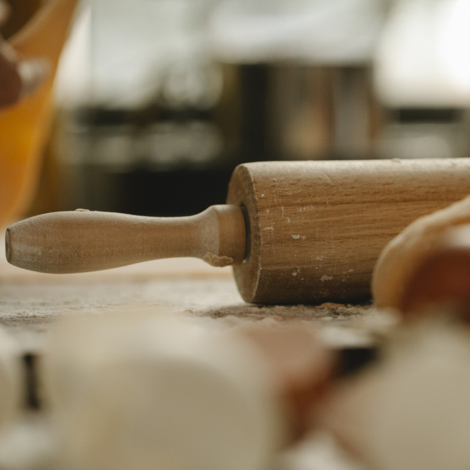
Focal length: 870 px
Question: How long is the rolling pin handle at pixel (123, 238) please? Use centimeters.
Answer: Probably 10.7 centimeters.

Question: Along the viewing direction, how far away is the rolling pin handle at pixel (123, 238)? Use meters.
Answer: Estimated at 0.389 meters.

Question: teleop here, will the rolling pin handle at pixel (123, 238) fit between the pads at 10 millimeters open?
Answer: no

